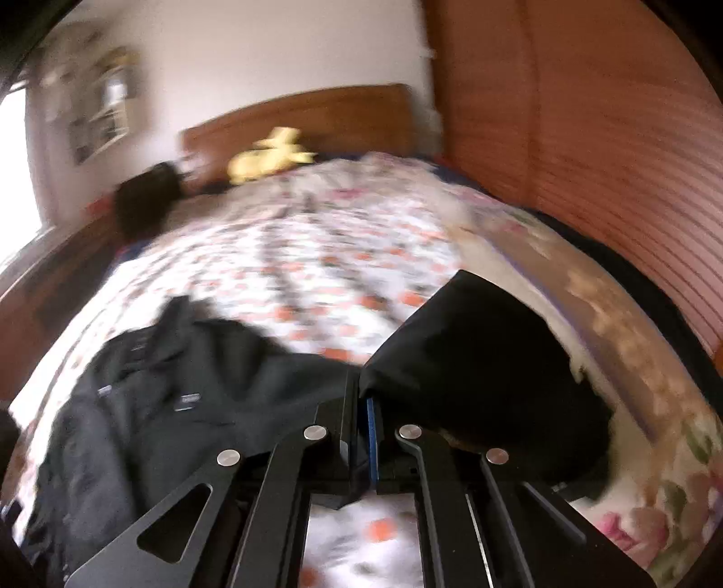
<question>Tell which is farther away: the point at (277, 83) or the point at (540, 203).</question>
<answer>point at (277, 83)</answer>
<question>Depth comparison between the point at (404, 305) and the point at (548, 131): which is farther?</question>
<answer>point at (548, 131)</answer>
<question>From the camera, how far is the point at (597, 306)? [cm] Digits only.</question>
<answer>28.0</answer>
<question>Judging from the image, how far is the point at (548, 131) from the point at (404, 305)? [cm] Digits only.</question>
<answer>62.5</answer>
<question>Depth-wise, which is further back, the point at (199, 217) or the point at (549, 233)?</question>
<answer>point at (199, 217)</answer>
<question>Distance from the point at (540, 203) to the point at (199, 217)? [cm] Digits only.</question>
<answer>141.7</answer>
